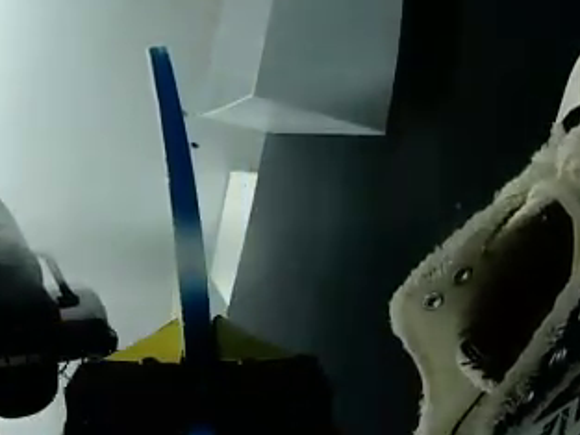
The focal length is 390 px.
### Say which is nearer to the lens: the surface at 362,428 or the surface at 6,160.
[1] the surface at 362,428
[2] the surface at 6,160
1

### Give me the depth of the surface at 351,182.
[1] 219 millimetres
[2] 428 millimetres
2

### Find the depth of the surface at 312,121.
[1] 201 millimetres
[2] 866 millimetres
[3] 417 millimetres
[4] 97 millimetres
3

